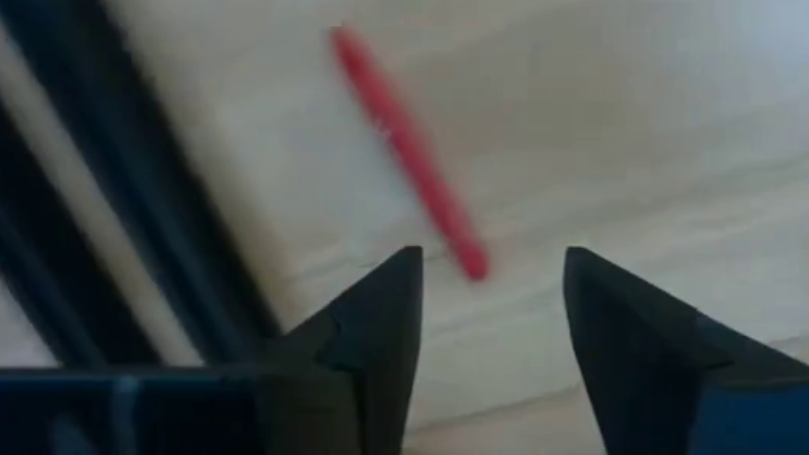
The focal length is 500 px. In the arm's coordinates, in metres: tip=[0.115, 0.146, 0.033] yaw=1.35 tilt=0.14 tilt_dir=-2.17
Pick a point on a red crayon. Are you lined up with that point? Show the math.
Red crayon: pixel (407, 149)
Where the gripper would land: (509, 200)
Error right in the image: about -0.032 m
Error up in the image: about 0.015 m
Image right, in the arm's axes = (cos(yaw), sin(yaw)) = (cos(1.35), sin(1.35)) = (0.219, 0.976)
Image up, in the arm's axes = (-sin(yaw), cos(yaw)) = (-0.976, 0.219)
Move = error right * image right + error up * image up = -0.032 * (0.219, 0.976) + 0.015 * (-0.976, 0.219) = (-0.022, -0.028) m
Goal = tip + move = (0.115, 0.146) + (-0.022, -0.028) = (0.093, 0.118) m
Distance to move = sqrt((-0.022)^2 + (-0.028)^2) = 0.036 m
Lined up (within 0.02 m)? 0.036 >= 0.02, so no
